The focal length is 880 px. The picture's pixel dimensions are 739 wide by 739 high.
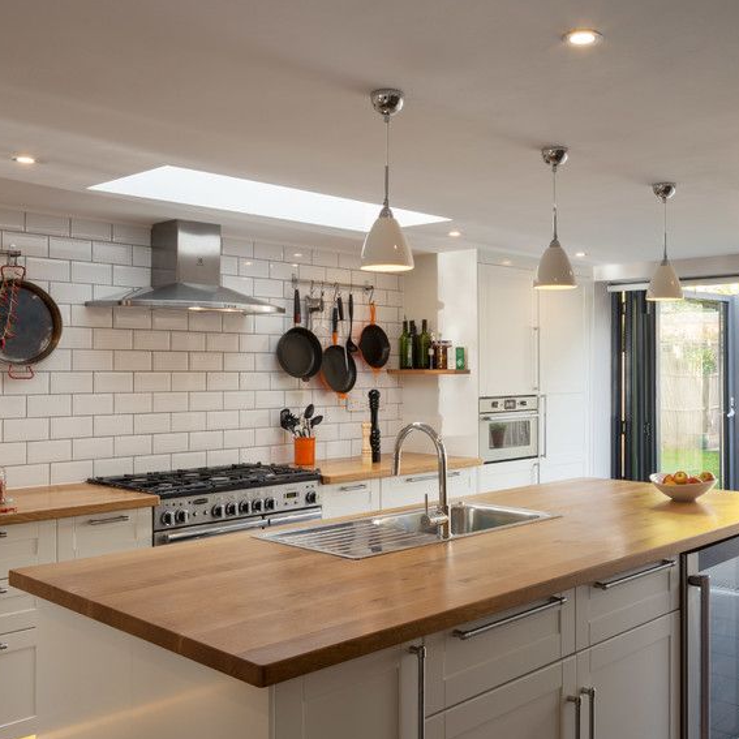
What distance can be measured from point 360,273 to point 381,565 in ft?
11.0

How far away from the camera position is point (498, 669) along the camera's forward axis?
6.69 ft

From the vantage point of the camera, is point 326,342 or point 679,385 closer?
point 326,342

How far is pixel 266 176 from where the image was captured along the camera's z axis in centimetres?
370

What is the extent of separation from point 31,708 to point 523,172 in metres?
2.85

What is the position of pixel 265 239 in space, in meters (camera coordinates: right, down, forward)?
(-0.56, -0.71, 4.99)

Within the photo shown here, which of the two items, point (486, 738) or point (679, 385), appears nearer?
point (486, 738)

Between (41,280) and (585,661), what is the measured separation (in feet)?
10.1

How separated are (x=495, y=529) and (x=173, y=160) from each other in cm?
183

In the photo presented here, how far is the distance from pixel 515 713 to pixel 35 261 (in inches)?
123

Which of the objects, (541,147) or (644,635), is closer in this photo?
(644,635)

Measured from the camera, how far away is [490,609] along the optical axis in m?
1.96

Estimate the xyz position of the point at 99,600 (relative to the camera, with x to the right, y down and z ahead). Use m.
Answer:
(-0.60, 0.52, 2.01)

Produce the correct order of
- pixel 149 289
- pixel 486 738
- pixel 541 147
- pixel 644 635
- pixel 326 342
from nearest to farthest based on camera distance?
pixel 486 738, pixel 644 635, pixel 541 147, pixel 149 289, pixel 326 342

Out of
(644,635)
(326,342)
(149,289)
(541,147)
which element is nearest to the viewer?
(644,635)

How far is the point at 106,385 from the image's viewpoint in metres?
4.41

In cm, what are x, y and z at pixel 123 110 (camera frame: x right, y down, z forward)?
(-74, -79, 283)

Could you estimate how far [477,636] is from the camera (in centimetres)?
198

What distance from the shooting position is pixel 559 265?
3225mm

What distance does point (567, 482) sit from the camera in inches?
162

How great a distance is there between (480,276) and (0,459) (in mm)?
2971

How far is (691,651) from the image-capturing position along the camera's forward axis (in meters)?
2.73

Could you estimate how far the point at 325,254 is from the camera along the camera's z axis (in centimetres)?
536
